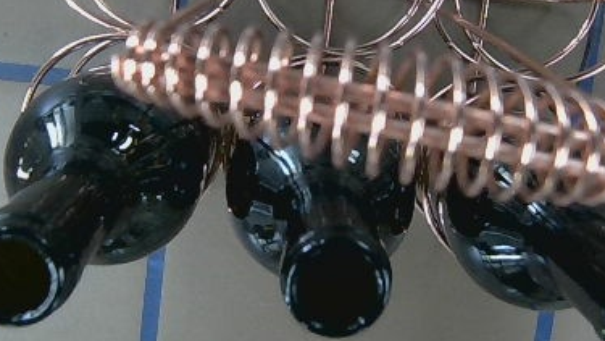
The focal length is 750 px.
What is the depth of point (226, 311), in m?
0.452
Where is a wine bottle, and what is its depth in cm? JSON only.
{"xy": [105, 172], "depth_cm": 24.5}
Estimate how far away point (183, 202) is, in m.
0.274
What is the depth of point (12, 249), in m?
0.182
